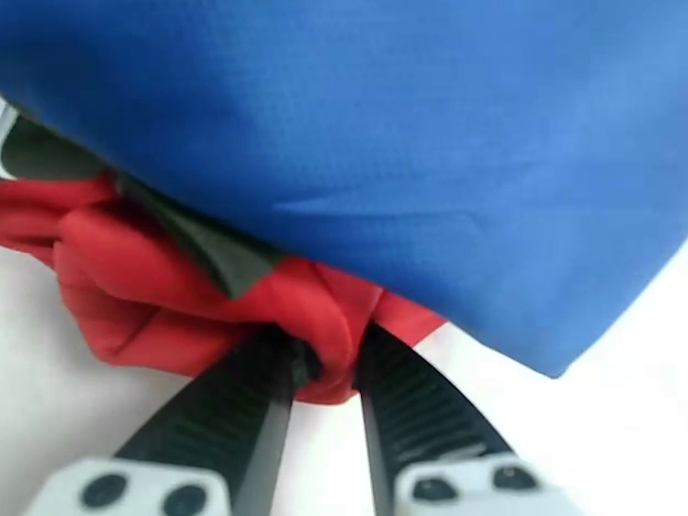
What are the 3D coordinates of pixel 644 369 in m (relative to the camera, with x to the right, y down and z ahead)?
(0.088, 0.033, 0.144)

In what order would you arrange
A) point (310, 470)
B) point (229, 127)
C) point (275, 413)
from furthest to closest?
1. point (310, 470)
2. point (275, 413)
3. point (229, 127)

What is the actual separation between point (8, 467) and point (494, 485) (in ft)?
0.406

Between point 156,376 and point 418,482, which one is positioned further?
point 156,376

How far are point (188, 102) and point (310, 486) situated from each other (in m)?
0.101

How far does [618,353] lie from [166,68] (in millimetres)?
140

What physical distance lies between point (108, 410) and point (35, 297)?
3.8 centimetres

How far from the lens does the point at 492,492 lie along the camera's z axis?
0.073 meters

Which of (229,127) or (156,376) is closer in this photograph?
(229,127)

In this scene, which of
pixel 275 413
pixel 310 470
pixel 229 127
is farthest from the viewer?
pixel 310 470

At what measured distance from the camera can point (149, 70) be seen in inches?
2.66

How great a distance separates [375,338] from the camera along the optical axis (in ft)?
0.384

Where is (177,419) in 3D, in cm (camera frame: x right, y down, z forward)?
(-3.0, 2.9, 9.1)

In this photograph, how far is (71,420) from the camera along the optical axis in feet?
0.446

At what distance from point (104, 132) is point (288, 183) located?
2.8cm

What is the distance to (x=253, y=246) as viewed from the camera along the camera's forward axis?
8.7 centimetres

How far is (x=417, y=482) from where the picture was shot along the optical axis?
75 mm

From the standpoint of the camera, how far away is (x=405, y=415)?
0.299 ft

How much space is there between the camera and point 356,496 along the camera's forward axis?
0.424 ft

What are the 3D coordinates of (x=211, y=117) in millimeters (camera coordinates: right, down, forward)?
(-19, -20, 71)

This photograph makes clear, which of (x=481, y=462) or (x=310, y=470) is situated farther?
(x=310, y=470)

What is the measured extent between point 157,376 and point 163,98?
0.091 meters

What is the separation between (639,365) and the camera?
5.68 inches
